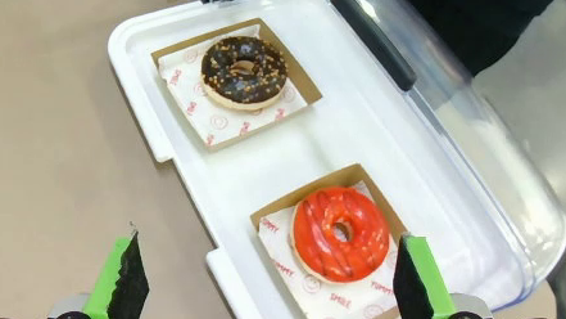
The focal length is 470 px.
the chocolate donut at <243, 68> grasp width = 9.0 cm
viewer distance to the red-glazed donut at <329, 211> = 41.1 cm
